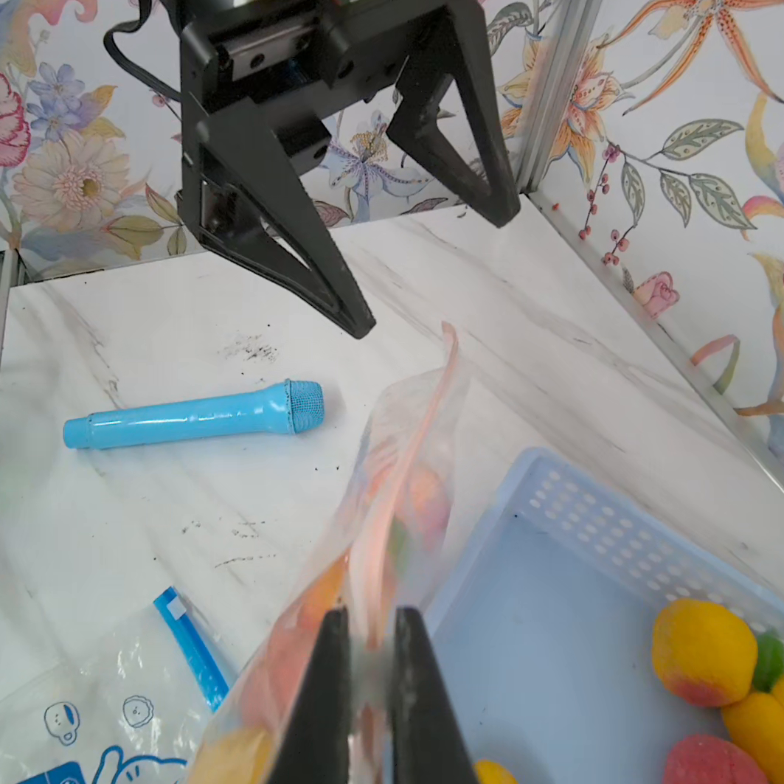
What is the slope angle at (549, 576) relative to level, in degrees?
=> Approximately 2°
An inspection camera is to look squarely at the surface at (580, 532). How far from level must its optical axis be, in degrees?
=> Approximately 6°
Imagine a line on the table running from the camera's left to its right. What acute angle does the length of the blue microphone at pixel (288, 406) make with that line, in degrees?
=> Approximately 8°
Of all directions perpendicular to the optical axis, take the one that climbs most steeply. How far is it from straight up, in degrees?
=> Approximately 54°
